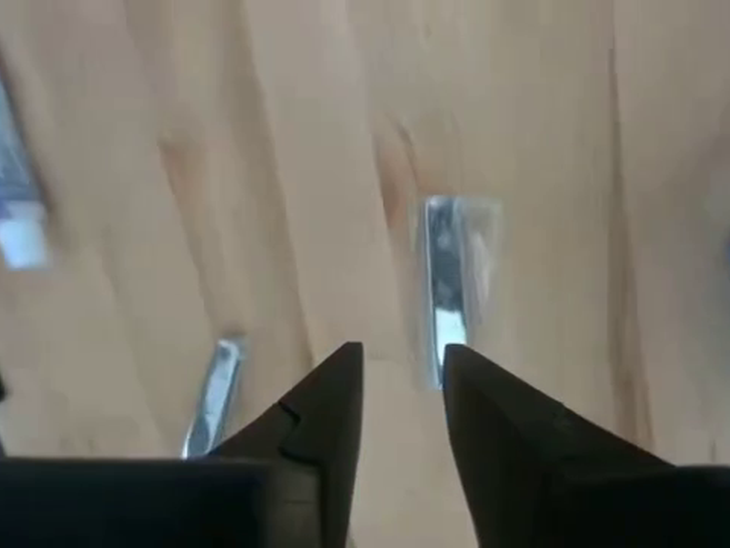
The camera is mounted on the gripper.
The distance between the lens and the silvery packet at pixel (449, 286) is 208 mm.
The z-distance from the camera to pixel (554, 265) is 199 mm.
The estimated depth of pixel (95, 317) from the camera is 244 mm.
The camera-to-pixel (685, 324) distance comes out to 196 mm.
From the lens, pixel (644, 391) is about 206 mm away.
